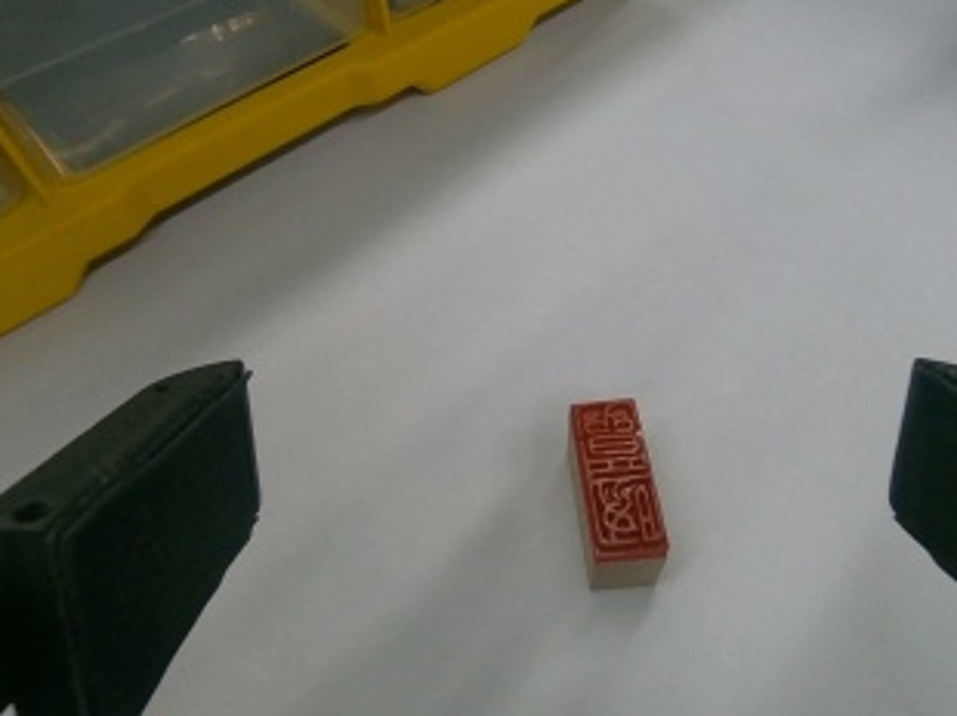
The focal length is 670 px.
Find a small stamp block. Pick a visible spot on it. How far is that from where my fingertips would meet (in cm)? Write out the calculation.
Where the fingertips would meet: pixel (558, 390), depth ~ 11.4 cm
Small stamp block: pixel (622, 513), depth ~ 13.6 cm
Ahead = object depth - fingertip depth = 13.6 - 11.4 = 2.2 cm
Right of the fingertips ~ 1.5 cm
Down from the fingertips ~ 2.7 cm
Straight-line distance = sqrt(ahead**2 + right**2 + down**2) = sqrt(2.2**2 + 1.5**2 + 2.7**2) = 3.8 cm
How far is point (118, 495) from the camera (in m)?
0.06
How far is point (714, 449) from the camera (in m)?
0.17
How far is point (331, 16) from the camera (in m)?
0.22
